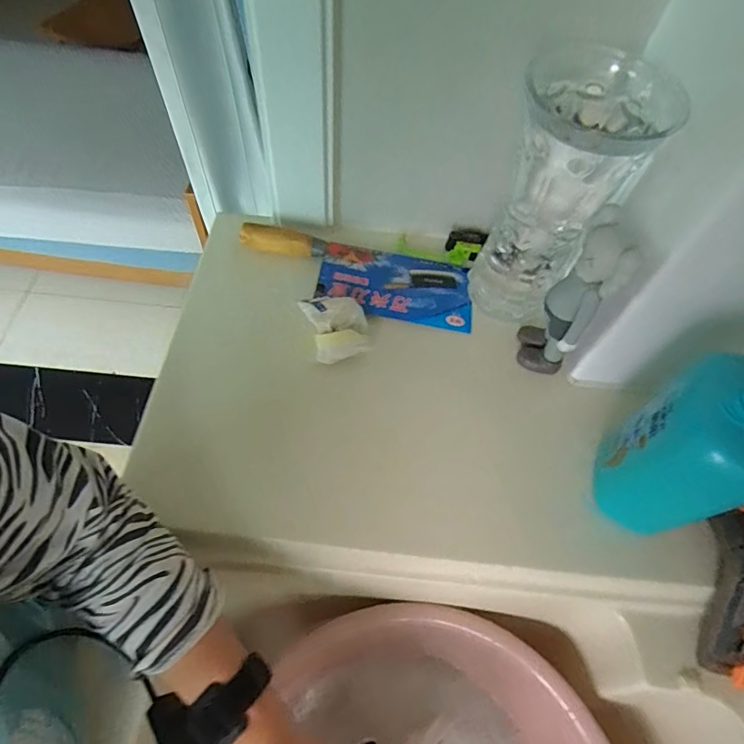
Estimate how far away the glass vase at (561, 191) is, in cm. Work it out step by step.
Endpoints: (654, 65), (472, 301)
Real size ≈ 29.4 cm
Size in pixels = √((654 - 472)² + (301 - 65)²) = 298 px
Focal length ≈ 480 px
Depth = focal length × real size / size in pixels = 480 × 29.4 / 298 = 47.4 cm
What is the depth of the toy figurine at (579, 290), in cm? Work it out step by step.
Endpoints: (620, 209), (517, 362)
Real size ≈ 17.4 cm
Size in pixels = √((620 - 517)² + (362 - 209)²) = 184 px
Depth = focal length × real size / size in pixels = 480 × 17.4 / 184 = 45.4 cm
